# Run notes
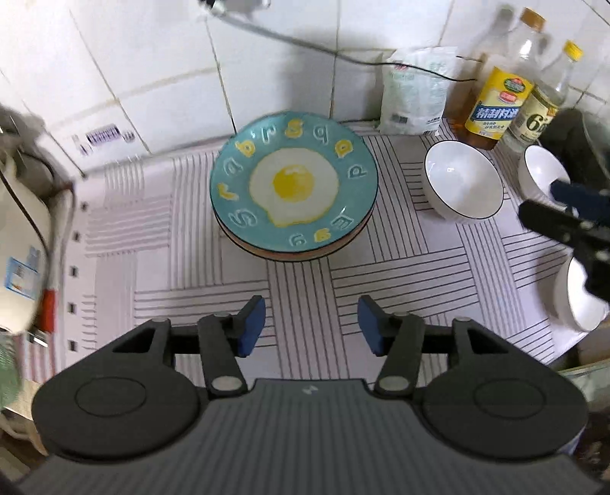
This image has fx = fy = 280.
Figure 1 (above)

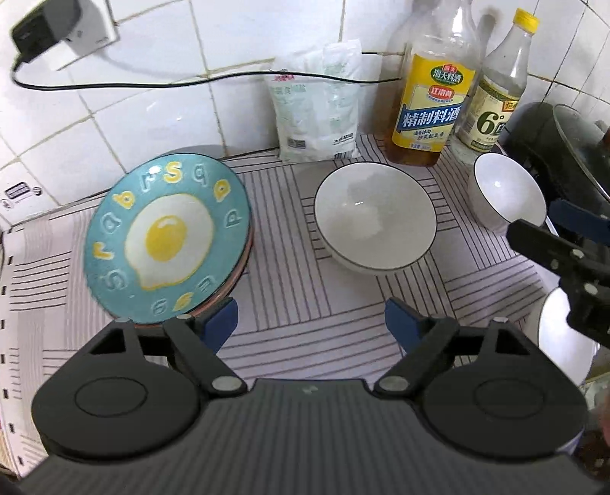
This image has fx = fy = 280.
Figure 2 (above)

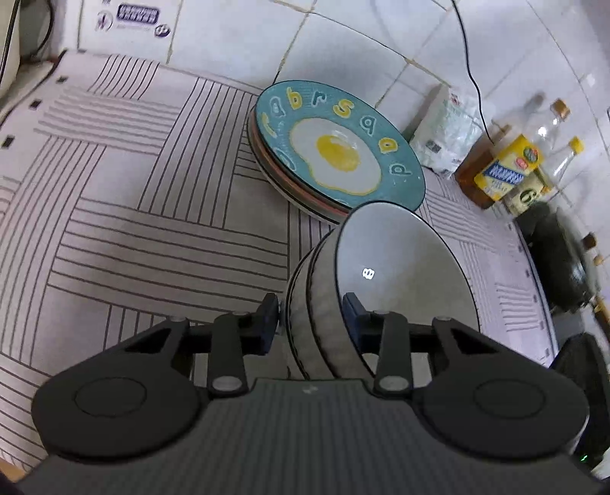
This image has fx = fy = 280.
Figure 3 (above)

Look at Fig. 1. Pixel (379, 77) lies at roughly 36.3 centimeters from the camera.
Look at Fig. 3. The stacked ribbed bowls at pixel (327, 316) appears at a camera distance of 10.5 centimeters.
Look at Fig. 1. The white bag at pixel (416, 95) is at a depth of 33.8 centimeters.
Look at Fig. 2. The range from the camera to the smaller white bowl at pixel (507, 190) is 32.5 centimeters.
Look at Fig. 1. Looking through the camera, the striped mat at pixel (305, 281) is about 34.1 centimeters away.
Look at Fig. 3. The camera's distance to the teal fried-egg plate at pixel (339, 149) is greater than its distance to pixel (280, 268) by 7.8 centimeters.
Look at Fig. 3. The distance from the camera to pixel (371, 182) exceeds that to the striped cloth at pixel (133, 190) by 9.8 centimeters.
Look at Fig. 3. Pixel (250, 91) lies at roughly 32.6 centimeters from the camera.
